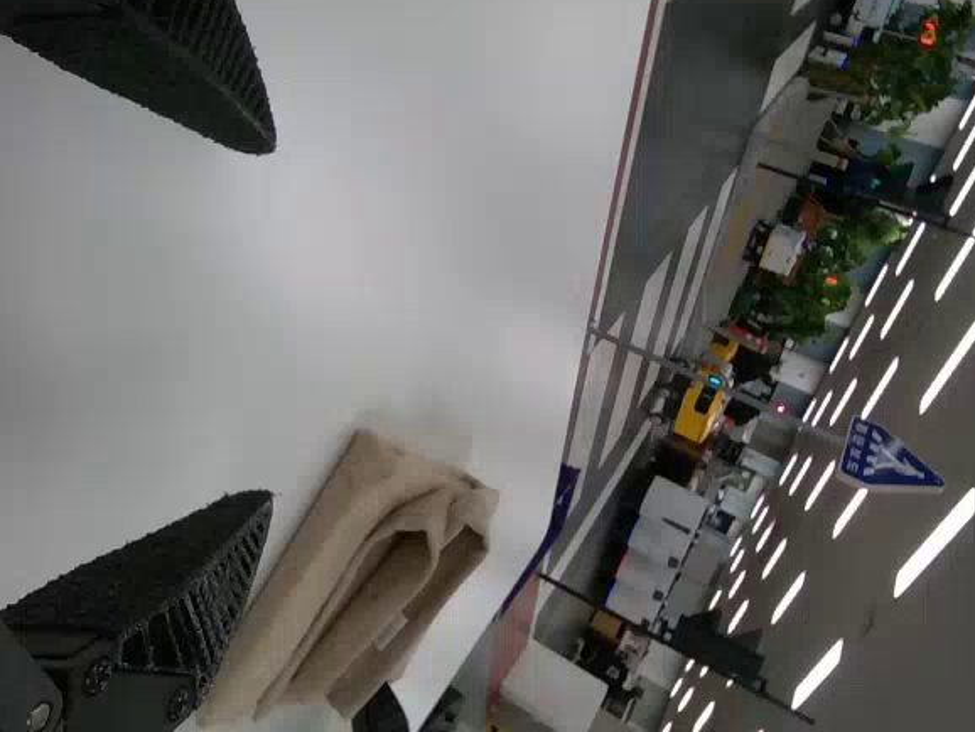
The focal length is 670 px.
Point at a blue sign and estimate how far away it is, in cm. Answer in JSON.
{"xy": [879, 462], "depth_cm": 324.9}
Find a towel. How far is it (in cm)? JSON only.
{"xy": [392, 537], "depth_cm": 45.2}
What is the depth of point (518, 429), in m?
0.71
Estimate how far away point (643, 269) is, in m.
4.66
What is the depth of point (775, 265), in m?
8.99
